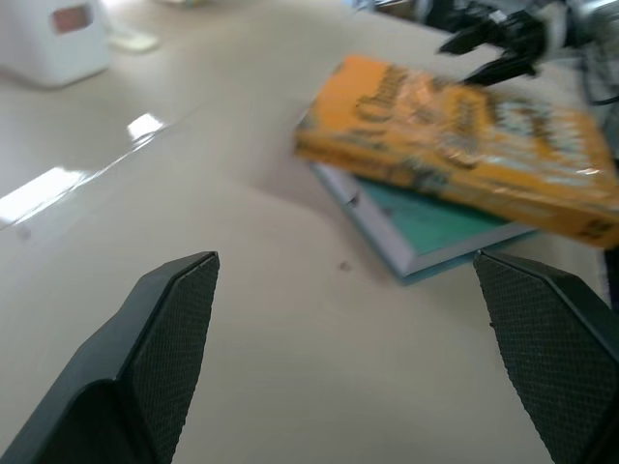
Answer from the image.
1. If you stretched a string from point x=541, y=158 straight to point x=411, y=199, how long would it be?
Estimated: 12 cm.
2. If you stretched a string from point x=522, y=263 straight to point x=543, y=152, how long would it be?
Estimated: 29 cm.
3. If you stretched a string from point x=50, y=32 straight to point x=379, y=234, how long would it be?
Estimated: 37 cm.
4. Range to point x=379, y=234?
Estimated at 29 cm.
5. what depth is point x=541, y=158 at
It's about 32 cm away.
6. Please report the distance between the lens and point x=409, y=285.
Roughly 28 cm.
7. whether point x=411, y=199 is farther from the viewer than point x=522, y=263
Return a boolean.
True
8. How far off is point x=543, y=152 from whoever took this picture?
It's 32 cm away.
